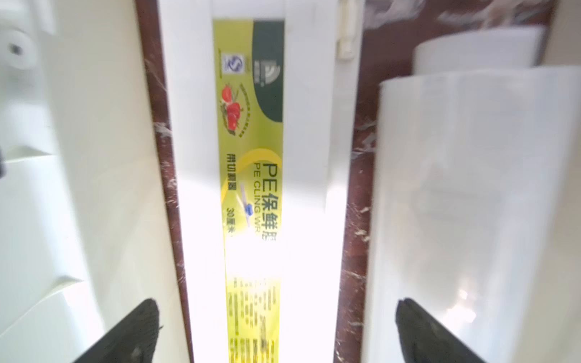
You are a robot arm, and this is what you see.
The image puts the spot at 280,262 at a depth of 0.122m.
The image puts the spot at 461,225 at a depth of 0.102m.
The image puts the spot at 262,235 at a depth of 0.117m.
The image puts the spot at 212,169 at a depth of 0.107m.
